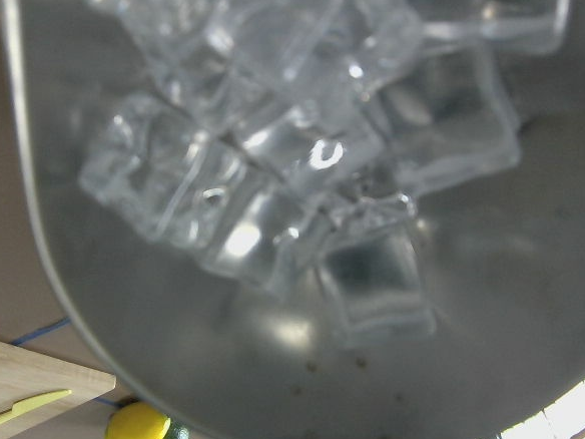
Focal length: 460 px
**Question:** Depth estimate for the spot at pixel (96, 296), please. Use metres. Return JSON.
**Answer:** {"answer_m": 0.141}

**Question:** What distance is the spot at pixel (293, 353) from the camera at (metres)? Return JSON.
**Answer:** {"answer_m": 0.160}

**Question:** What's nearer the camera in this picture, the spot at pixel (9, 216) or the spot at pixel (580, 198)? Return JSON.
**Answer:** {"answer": "spot at pixel (580, 198)"}

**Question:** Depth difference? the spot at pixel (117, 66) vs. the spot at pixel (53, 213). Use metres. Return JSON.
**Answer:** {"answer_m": 0.022}

